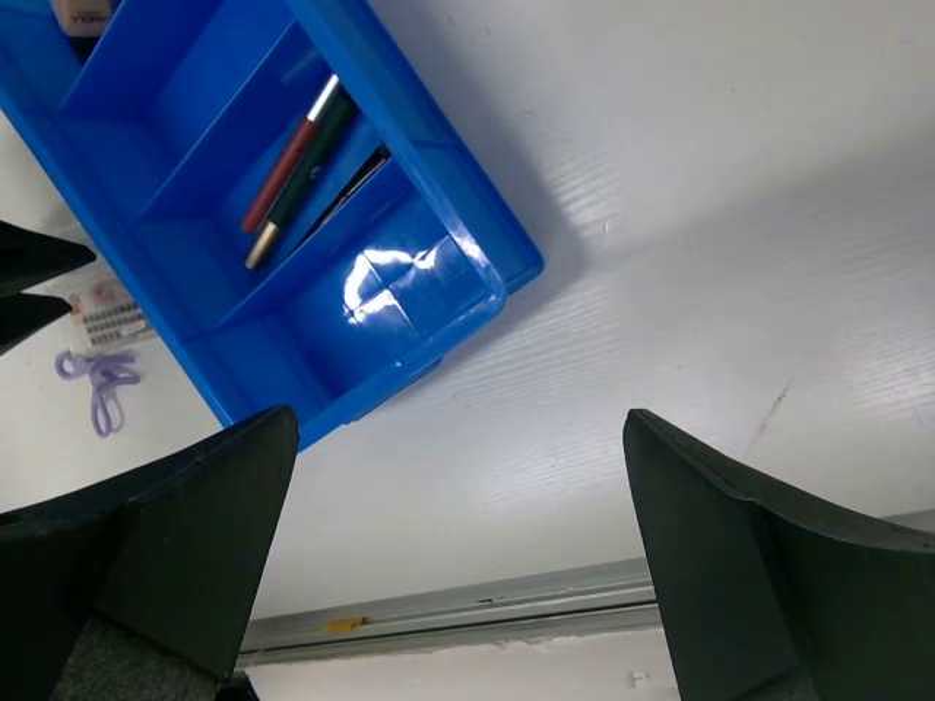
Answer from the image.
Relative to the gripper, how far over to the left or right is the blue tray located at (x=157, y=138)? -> left: 221 mm
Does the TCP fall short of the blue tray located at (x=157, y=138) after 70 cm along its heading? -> no
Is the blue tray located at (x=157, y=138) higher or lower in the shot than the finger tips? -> higher
